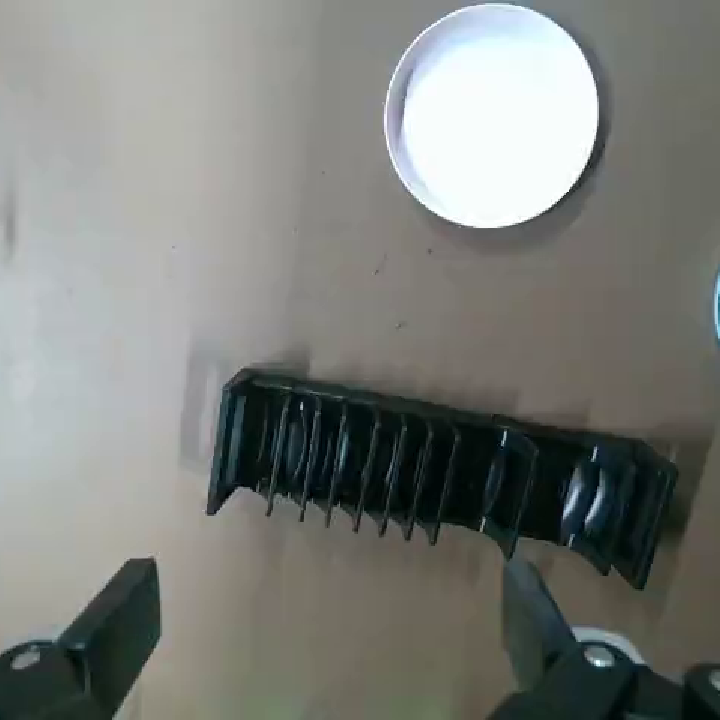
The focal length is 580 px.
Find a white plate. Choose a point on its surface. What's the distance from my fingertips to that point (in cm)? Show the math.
Where the fingertips would meet: pixel (334, 566), depth ≈ 15.6 cm
White plate: pixel (492, 93), depth ≈ 51.5 cm
Ahead = object depth − fingertip depth = 51.5 − 15.6 = 35.9 cm
Right of the fingertips ≈ 12.1 cm
Down from the fingertips ≈ -29.4 cm
Total distance = √(ahead² + right² + down²) = √(35.9² + 12.1² + (-29.4)²) = 48.0 cm
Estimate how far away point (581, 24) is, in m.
0.50
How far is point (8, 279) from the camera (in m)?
0.56
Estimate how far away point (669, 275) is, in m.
0.54
